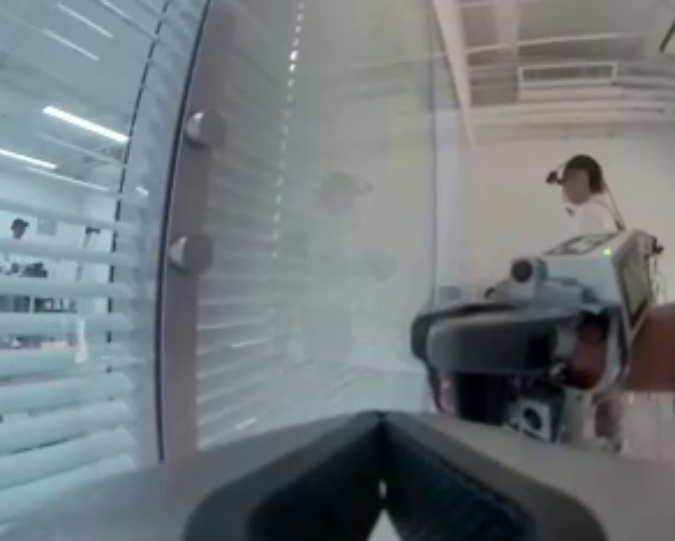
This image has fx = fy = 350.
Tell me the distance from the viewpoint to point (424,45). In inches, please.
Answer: The camera is 46.4 inches from point (424,45).
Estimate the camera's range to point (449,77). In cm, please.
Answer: The camera is 179.2 centimeters from point (449,77).
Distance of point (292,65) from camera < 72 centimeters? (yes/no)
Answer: yes
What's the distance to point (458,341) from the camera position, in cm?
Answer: Around 17.0 centimeters.
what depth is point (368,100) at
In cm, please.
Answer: Point (368,100) sits about 64.6 centimeters away.
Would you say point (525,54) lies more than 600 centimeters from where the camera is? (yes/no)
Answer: no
